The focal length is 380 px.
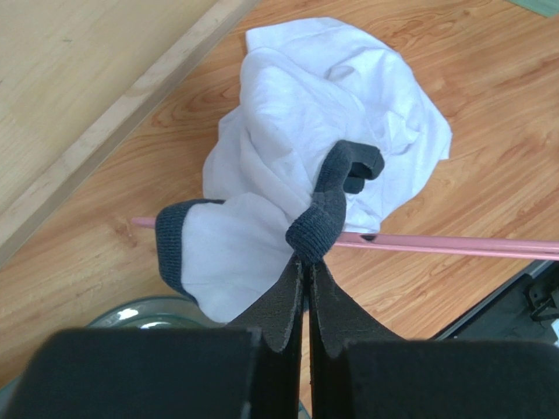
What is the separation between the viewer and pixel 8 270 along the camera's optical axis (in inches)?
13.78

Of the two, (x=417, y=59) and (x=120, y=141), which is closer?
(x=120, y=141)

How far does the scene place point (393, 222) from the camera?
0.464 m

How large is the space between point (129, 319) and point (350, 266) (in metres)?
0.248

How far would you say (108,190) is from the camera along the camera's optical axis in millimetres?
374

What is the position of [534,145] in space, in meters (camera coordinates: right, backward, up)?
(0.385, -0.539, 0.096)

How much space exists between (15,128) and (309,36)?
0.304 metres

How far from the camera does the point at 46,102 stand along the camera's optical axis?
0.357m

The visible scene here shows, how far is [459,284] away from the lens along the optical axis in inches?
19.34

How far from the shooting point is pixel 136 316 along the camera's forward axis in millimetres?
300

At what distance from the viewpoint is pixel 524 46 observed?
0.538 m

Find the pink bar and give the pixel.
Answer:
(499, 246)

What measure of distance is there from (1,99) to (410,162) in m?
0.408

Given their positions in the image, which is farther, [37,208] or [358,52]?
[358,52]

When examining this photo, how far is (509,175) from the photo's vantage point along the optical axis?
523 mm

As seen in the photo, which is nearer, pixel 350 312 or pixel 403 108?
pixel 350 312

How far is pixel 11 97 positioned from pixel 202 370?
1.333 ft

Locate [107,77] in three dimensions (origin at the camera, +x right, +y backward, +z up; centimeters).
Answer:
(-16.3, -37.2, 12.6)
